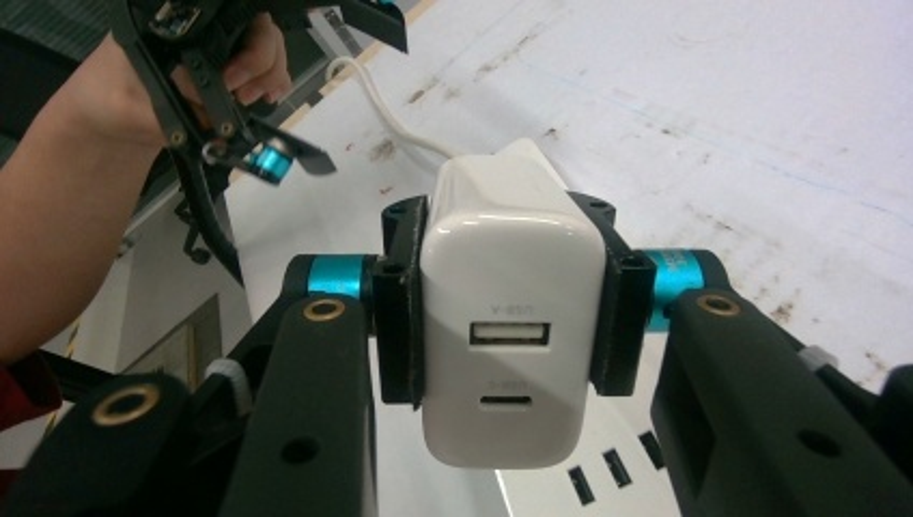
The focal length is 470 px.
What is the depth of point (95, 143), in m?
0.282
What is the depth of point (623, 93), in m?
0.303
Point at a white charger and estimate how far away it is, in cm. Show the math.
Location: (511, 263)
Endpoints: (425, 304), (597, 304)
Span in pixels = 597 - 425 = 172 px
Physical span ~ 3.1 cm
Depth = focal length * physical span / span in pixels = 470 * 3.1 / 172 = 8.5 cm
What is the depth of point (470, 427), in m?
0.093
